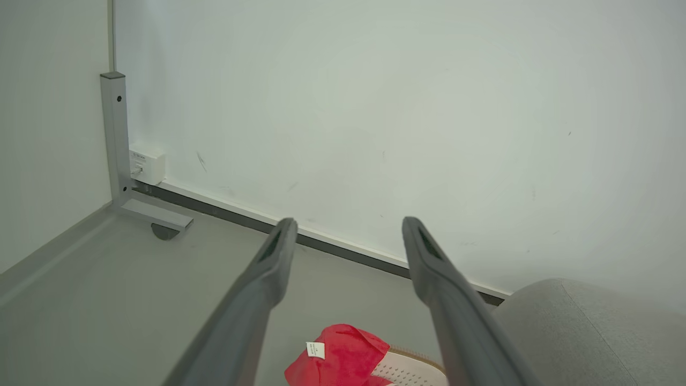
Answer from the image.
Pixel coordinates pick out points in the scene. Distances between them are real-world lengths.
The direct distance between the point at [202, 316] and the point at [139, 156] works out to four hundred fifty-four millimetres.
The picture puts the point at [177, 270] at a depth of six hundred twenty-three millimetres.
The segment joining the point at [300, 253] and the point at [147, 332] has a length of four hundred eighteen millimetres.
The distance separating the point at [564, 60] and the point at [67, 295] is roughly one thousand one hundred fifty-one millimetres.
Seen from the camera, the point at [202, 316] lies at a depth of five hundred fifty-seven millimetres.
From where the picture was taken, the point at [139, 156] is about six hundred seventy-five millimetres away.
The scene depth at the point at [147, 332] is four hundred ninety-five millimetres.
Comparing how far the point at [67, 295] and the point at [300, 253] are from the camera, the farther is the point at [300, 253].
